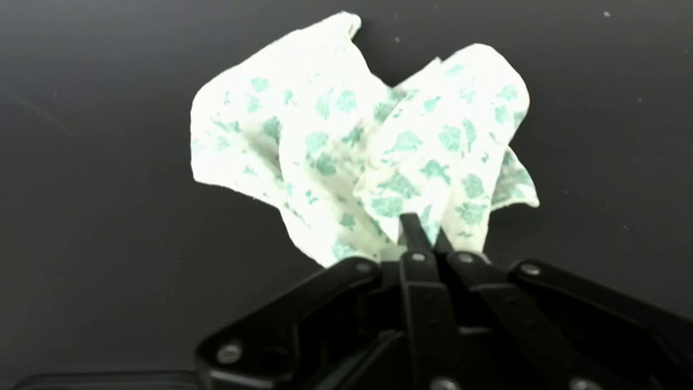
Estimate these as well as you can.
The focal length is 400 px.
Query: depth from camera for pixel (81, 92)
(in millimetres) Leave out the unit.
Result: 276
Query: depth from camera for pixel (44, 300)
(in millimetres) Leave out the unit.
Result: 365
Query: depth from camera for pixel (608, 79)
(in millimetres) Leave out the unit.
Result: 250
Query: depth from camera for pixel (163, 185)
(in millimetres) Leave out the unit.
Result: 304
Query: depth from camera for pixel (360, 41)
(in millimetres) Leave out the unit.
Result: 250
Query: depth from camera for pixel (251, 203)
(in millimetres) Leave out the unit.
Result: 307
Query: Could you estimate how far pixel (480, 292) is from the camera in millimetres? Leave out the unit.
Result: 103
